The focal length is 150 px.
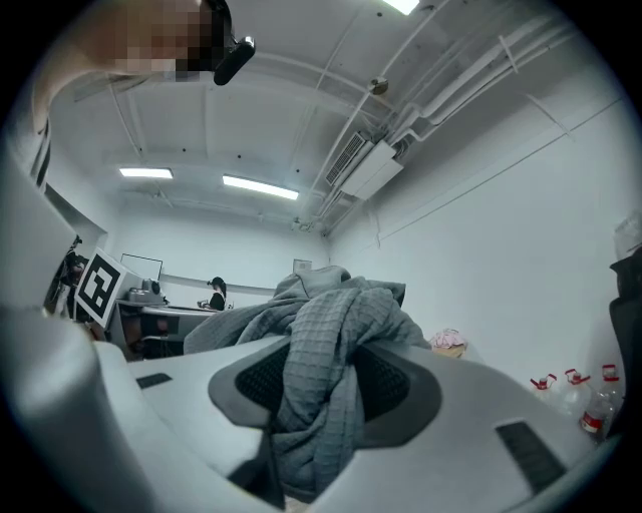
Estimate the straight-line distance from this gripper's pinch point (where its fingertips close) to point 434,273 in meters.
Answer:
1.824

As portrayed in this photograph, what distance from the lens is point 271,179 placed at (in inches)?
108.54

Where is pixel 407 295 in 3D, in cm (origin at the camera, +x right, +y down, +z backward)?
(106.8, 45.5, -173.9)

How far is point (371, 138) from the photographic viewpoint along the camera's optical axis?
5.329 ft

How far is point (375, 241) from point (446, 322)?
1.563m

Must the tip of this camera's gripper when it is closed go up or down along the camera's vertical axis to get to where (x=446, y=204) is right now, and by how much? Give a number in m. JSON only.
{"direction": "up", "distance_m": 0.655}

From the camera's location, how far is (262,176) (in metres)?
2.665

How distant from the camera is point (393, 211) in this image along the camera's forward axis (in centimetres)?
216.7

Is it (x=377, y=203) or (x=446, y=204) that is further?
(x=377, y=203)

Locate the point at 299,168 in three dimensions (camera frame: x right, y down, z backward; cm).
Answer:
(-43.2, -167.7, -255.9)

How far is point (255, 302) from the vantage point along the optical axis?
320.3 centimetres

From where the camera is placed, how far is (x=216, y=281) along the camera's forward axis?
9.123 ft

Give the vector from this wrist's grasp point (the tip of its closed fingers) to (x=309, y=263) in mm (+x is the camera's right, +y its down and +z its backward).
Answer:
(-330, 51, -3730)

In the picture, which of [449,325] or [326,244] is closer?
[449,325]

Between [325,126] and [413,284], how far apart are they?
251.7 centimetres

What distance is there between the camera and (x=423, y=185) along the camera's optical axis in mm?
1661

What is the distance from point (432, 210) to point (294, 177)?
2443 mm

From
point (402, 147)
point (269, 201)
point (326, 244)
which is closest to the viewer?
point (402, 147)

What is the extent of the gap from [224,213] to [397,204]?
12.305 ft

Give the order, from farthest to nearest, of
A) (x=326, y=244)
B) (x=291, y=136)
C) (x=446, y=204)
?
(x=326, y=244)
(x=291, y=136)
(x=446, y=204)

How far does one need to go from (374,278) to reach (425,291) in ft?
2.976

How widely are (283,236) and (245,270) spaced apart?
1.222 m

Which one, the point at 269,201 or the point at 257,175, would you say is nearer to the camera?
the point at 257,175

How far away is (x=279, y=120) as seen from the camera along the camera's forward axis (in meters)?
1.728

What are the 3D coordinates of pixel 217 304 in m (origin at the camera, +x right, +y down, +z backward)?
(-2.009, 0.860, -2.491)

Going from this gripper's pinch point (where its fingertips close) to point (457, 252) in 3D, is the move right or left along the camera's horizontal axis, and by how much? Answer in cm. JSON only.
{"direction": "right", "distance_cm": 135.9}

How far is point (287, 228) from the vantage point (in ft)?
12.521
